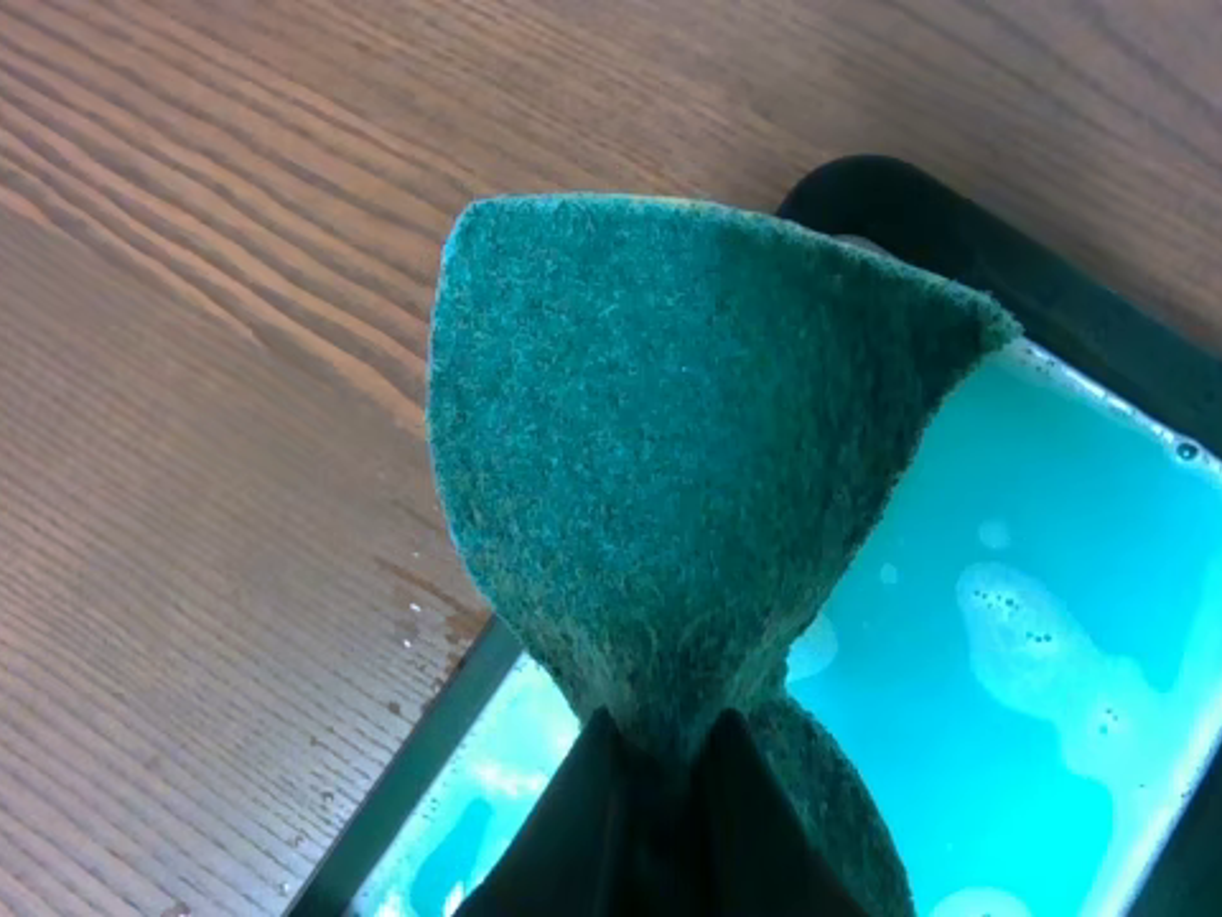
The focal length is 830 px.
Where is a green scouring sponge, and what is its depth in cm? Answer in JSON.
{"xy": [701, 360], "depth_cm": 8.3}
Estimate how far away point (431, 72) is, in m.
0.270
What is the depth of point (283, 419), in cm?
25.1
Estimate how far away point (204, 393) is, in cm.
25.3
